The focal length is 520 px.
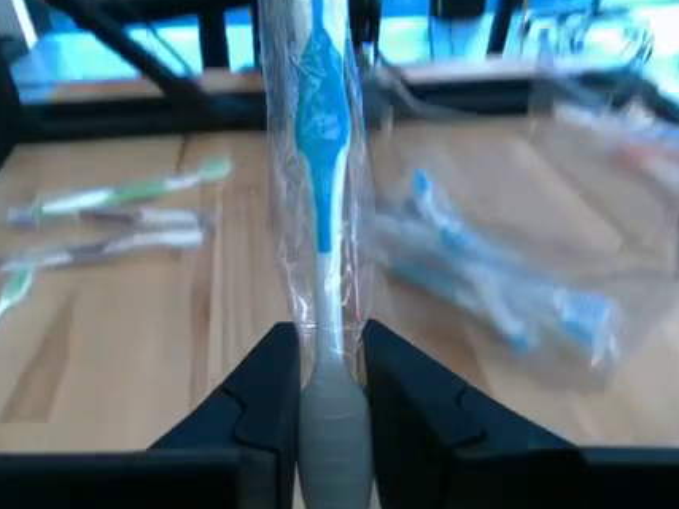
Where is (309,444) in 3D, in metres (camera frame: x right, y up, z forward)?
(-0.005, -0.032, 0.086)

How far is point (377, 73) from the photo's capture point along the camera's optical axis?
2.004 ft

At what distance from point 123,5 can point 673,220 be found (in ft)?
2.53

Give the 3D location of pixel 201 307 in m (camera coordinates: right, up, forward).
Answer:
(-0.100, -0.038, 0.364)

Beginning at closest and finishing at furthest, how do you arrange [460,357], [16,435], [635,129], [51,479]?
[51,479] → [16,435] → [460,357] → [635,129]

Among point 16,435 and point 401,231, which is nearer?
point 16,435

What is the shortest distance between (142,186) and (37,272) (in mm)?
126

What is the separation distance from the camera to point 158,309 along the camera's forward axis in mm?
360

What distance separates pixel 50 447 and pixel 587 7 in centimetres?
382.0

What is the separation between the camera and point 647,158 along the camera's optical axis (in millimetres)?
522

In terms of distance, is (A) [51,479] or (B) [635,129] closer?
(A) [51,479]

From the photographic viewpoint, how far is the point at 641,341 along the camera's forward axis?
36.2cm

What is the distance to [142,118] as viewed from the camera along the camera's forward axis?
0.55m

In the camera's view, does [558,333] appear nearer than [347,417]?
No

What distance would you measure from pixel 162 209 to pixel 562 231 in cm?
34.2

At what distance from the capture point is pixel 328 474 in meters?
0.09

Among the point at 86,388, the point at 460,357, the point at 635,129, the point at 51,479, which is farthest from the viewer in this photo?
the point at 635,129

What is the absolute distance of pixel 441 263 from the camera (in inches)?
15.52

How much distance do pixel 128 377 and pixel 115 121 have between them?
340 mm

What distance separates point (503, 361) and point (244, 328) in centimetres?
17.0

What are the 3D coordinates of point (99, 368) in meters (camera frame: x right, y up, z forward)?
(-0.155, -0.074, 0.318)

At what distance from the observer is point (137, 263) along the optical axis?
39.4cm

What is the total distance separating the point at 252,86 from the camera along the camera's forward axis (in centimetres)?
63.9
